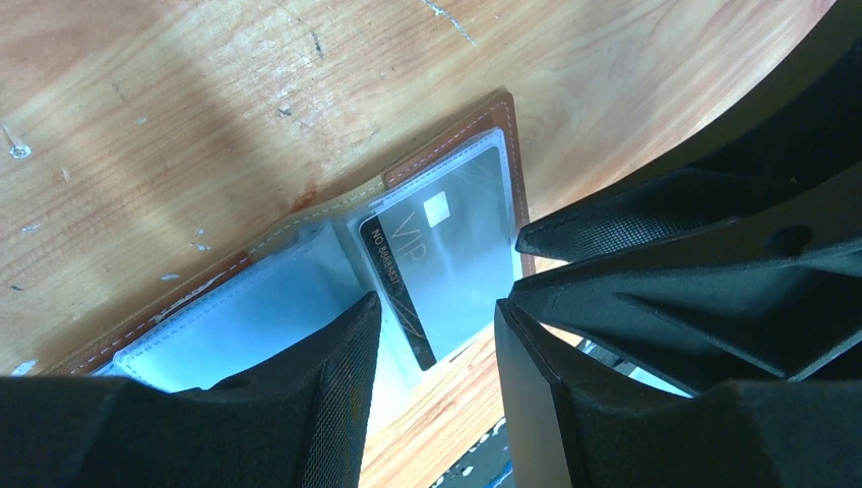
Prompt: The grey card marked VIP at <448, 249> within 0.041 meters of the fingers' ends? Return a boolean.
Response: True

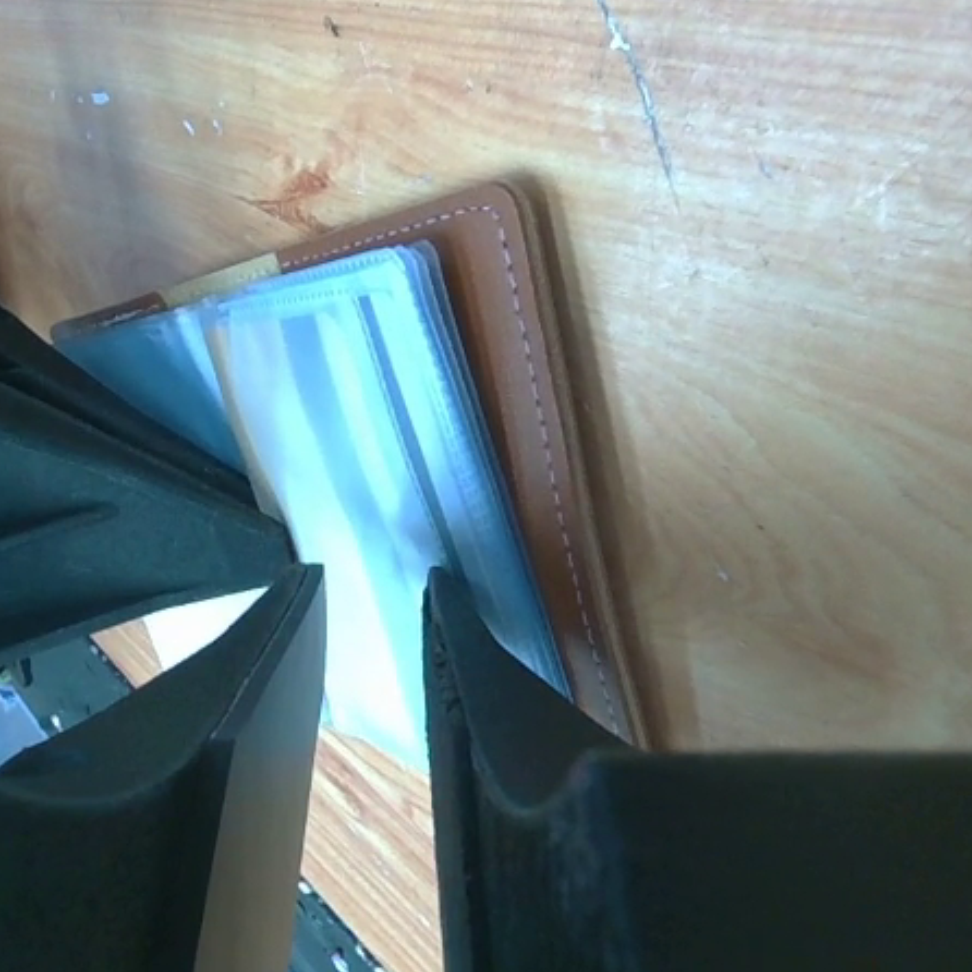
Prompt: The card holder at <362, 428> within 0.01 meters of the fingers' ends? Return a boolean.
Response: False

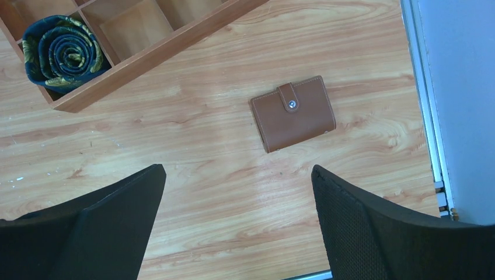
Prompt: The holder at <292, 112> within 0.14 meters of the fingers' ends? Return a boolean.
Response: False

